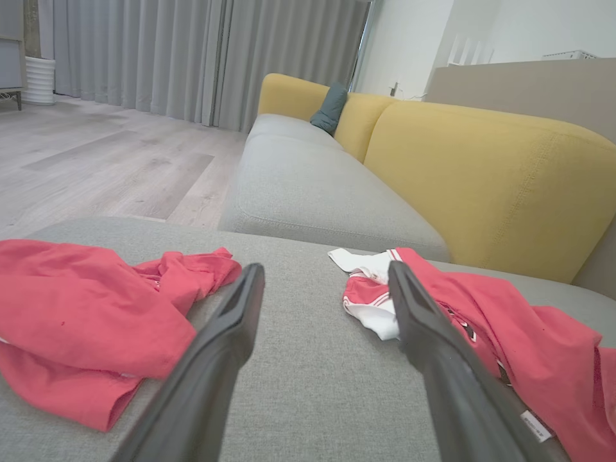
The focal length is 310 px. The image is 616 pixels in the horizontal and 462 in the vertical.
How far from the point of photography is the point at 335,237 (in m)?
0.689

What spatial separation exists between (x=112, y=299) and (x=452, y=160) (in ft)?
3.013

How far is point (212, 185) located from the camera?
1.815m

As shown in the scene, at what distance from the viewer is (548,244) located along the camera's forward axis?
2.280 ft

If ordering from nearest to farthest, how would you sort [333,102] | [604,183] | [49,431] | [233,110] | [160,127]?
1. [49,431]
2. [604,183]
3. [333,102]
4. [160,127]
5. [233,110]

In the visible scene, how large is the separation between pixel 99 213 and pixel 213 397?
1.408 metres

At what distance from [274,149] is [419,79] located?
4.068ft

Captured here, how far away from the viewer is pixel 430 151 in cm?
104.2

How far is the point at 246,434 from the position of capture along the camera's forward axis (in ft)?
0.682

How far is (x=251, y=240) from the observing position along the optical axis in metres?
0.480

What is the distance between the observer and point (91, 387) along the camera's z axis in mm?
203

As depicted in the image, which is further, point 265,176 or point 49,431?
point 265,176

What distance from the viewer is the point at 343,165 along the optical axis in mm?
1234

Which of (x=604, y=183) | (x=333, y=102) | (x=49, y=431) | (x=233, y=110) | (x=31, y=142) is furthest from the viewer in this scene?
(x=233, y=110)

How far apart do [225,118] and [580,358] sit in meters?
3.880

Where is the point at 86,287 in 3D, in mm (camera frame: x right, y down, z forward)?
(-178, 45, 254)

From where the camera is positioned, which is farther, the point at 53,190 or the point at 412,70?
the point at 412,70

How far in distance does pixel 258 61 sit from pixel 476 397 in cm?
394.8

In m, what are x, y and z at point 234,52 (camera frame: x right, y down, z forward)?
(-0.782, -1.903, 3.430)

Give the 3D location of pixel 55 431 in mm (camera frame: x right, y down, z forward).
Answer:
(-157, 124, 187)

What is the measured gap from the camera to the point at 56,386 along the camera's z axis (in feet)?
0.670

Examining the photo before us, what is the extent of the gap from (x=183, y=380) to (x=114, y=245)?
15.36 inches

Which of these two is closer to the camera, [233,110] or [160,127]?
[160,127]
